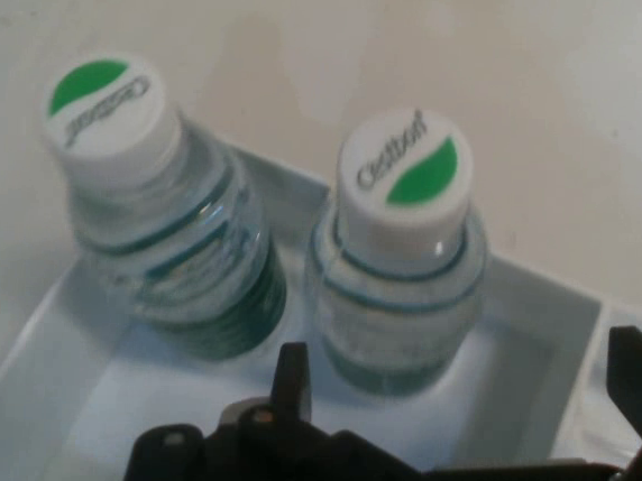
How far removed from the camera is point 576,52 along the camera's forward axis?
38.7 centimetres

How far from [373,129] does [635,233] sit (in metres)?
0.241

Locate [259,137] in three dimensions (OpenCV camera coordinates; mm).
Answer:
(-34, -57, 376)

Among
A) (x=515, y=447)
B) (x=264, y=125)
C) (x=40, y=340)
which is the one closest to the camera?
(x=40, y=340)

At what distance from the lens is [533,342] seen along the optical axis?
1.060ft

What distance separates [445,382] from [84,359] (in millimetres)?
164

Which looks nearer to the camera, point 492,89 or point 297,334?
point 297,334

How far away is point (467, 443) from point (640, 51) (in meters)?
0.243

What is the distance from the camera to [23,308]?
13.55 inches

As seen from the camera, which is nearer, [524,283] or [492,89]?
[524,283]

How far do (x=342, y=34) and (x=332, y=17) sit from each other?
0.014 m

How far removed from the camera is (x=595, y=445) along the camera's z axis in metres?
0.306

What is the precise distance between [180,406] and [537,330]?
171mm

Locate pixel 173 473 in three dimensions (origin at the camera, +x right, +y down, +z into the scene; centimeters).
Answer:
(-2.4, 3.7, 11.0)

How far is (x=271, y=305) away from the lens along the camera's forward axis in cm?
27.9

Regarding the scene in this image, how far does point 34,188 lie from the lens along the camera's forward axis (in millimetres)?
369

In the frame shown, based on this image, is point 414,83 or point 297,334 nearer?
point 297,334

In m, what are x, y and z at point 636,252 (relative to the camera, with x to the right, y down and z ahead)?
(0.158, 0.006, 0.340)

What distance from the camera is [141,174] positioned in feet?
0.533

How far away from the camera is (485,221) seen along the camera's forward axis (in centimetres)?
35.0

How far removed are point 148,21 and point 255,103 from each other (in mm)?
87

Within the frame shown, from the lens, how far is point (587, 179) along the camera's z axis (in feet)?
1.169

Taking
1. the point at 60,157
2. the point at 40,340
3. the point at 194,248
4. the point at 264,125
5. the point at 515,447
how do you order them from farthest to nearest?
the point at 264,125 → the point at 515,447 → the point at 40,340 → the point at 194,248 → the point at 60,157
